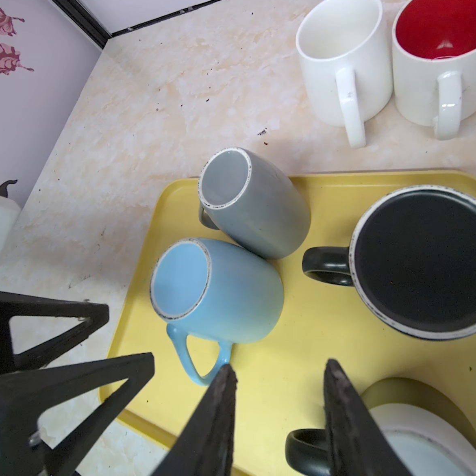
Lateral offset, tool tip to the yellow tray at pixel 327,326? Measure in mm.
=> 43 right
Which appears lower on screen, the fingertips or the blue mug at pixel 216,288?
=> The fingertips
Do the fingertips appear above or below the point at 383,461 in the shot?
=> Above
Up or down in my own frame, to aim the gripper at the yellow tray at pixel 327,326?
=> down
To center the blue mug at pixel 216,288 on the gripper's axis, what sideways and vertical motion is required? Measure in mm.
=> 47 left / 41 down
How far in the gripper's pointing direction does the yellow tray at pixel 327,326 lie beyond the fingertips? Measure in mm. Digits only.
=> 122
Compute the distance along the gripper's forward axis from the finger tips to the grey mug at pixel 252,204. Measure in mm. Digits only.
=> 136
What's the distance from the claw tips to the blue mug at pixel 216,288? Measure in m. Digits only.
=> 0.114
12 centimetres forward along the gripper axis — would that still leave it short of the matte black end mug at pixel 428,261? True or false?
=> False
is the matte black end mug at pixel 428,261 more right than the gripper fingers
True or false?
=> True
